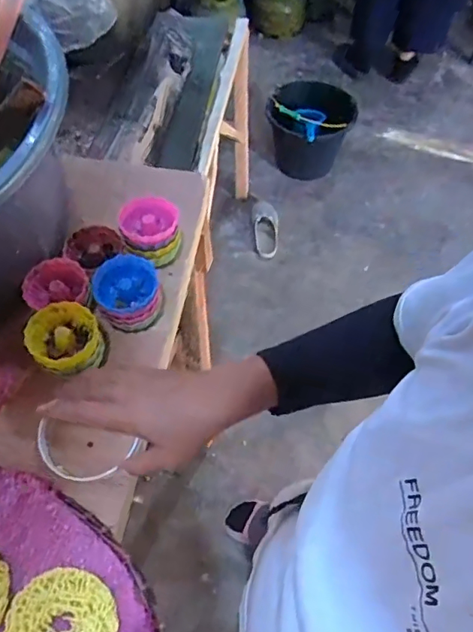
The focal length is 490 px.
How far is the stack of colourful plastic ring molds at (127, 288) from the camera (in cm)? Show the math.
Edge pixels: (127, 253), (127, 333)
Actual size ≈ 8.0 cm
Size in pixels = 333 - 253 = 80 px
Distance from the camera = focal length * actual size / size in pixels = 490 * 8.0 / 80 = 49.0 cm
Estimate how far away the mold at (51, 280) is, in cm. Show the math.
Edge pixels: (21, 283), (89, 283)
Actual size ≈ 6.9 cm
Size in pixels = 89 - 21 = 68 px
Distance from the camera = focal length * actual size / size in pixels = 490 * 6.9 / 68 = 49.7 cm
